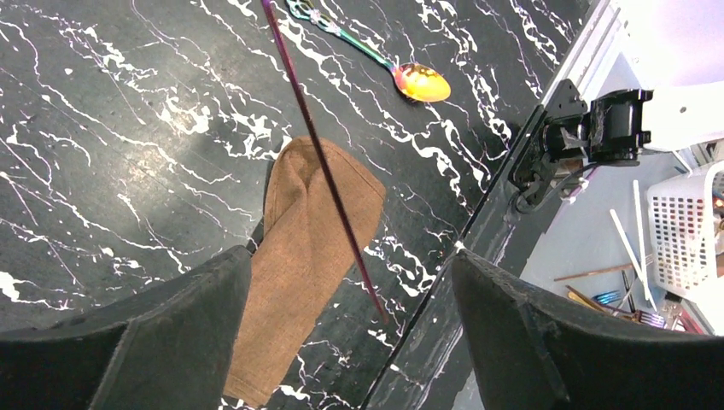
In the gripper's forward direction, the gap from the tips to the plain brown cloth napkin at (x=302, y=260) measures 0.097m.
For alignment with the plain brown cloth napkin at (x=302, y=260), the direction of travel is left.
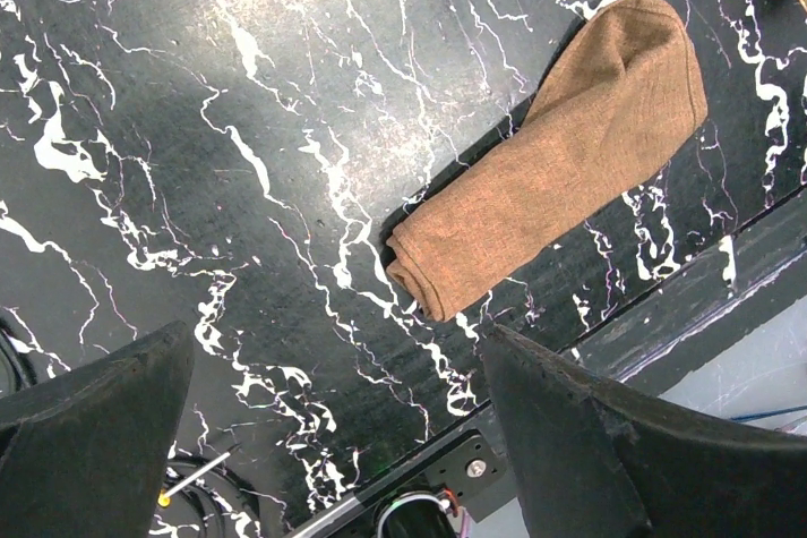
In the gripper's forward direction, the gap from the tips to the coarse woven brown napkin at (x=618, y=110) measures 0.211m.
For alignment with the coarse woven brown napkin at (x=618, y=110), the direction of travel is right.
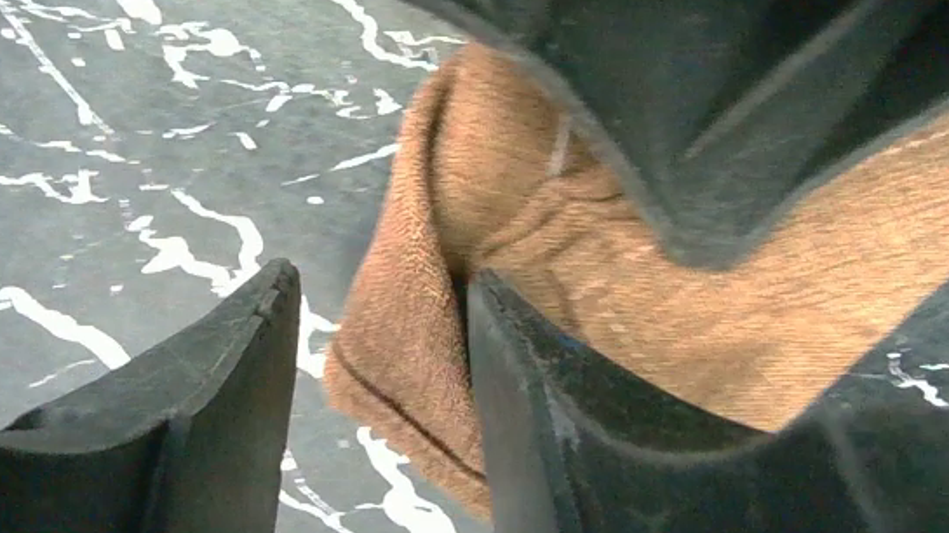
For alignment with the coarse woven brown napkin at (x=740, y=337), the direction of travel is right.
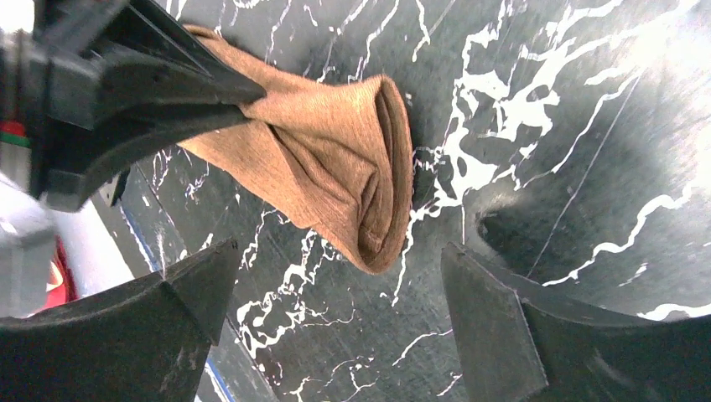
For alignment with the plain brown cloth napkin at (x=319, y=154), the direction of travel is left.
